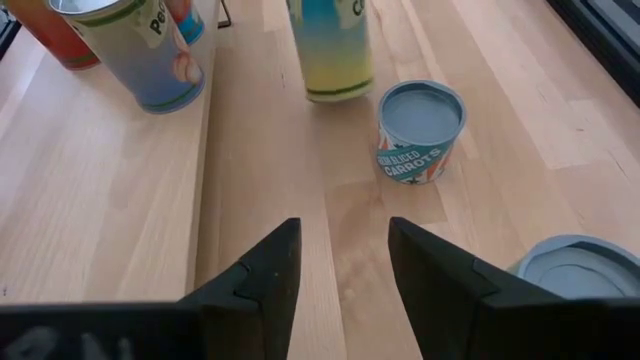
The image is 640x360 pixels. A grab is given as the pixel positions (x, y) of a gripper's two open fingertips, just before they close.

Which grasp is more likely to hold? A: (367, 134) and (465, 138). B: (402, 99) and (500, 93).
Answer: A

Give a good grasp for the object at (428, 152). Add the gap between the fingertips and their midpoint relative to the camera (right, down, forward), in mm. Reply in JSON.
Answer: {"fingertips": [[365, 128], [470, 146]], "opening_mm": 87, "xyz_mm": [80, -36, 273]}

